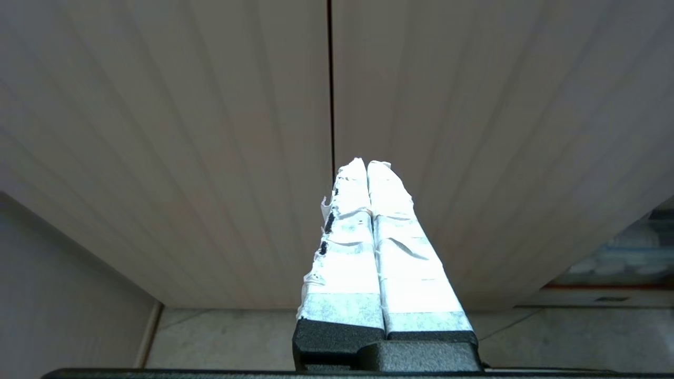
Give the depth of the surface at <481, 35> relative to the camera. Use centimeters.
25.1
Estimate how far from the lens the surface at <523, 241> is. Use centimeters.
52.9
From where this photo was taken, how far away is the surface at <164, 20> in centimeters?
24.5
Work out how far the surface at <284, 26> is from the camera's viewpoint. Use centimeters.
24.7
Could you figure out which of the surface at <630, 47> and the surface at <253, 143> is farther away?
surface at <253, 143>
